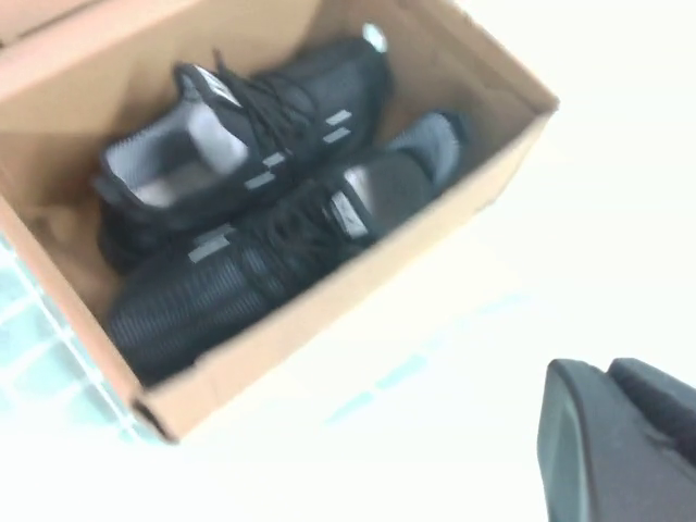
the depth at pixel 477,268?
around 469 millimetres

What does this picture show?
A pair of dark lace-up shoes lies in an open cardboard box on a bright, pale surface, with part of a dark gripper at the lower right.

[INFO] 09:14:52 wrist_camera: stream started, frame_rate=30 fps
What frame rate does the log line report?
30 fps

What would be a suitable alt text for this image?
Black sneakers in an open cardboard box.

